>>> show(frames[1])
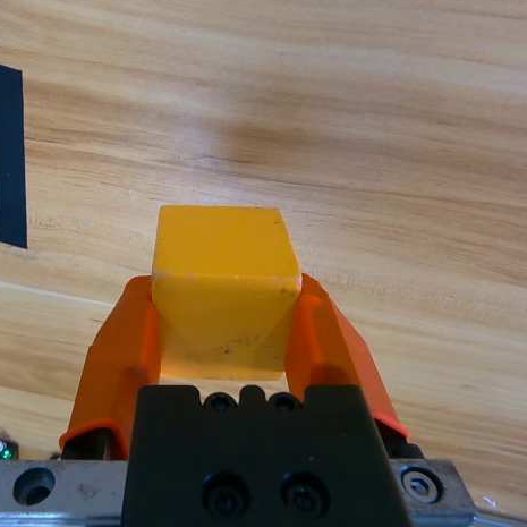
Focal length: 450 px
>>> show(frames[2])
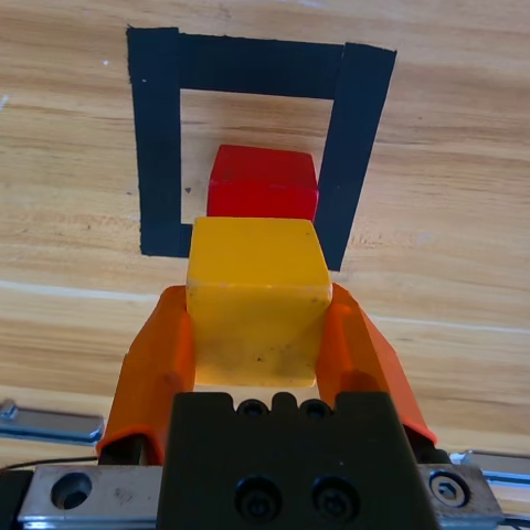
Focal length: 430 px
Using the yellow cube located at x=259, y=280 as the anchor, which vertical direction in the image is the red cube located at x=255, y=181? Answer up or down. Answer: up
